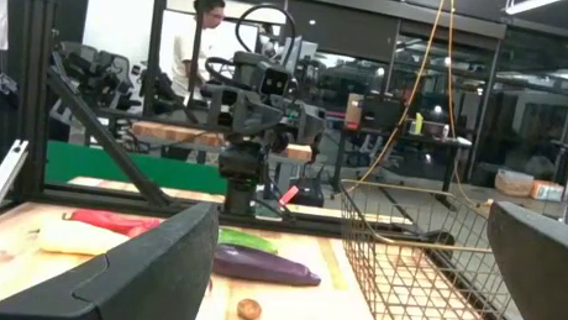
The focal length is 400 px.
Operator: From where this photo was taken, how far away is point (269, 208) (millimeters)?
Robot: 794
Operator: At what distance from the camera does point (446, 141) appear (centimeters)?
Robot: 438.7
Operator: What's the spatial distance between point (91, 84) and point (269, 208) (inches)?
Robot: 57.2
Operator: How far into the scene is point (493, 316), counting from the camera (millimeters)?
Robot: 526
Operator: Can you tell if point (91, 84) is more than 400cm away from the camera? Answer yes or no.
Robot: No.
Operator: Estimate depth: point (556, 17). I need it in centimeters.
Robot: 456.8
